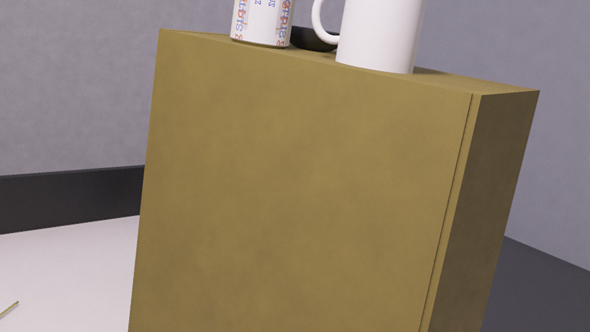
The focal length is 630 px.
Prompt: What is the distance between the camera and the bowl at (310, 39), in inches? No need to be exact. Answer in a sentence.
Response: Along the camera's viewing axis, the bowl at (310, 39) is 32in out.

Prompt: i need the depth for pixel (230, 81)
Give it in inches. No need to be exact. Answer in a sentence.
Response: The z-distance from the camera to pixel (230, 81) is 29in.

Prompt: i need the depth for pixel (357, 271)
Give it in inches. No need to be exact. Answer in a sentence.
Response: The depth of pixel (357, 271) is 27in.

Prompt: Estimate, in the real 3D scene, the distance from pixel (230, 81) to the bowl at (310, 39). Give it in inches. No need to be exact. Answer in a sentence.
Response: Measured in 3D, the distance from pixel (230, 81) to the bowl at (310, 39) is 5in.

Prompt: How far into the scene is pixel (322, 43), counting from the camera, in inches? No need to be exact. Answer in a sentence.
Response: Pixel (322, 43) has a depth from the camera of 33in.

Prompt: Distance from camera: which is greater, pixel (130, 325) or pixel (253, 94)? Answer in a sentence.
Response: For pixel (130, 325) versus pixel (253, 94), the deeper object is pixel (130, 325).

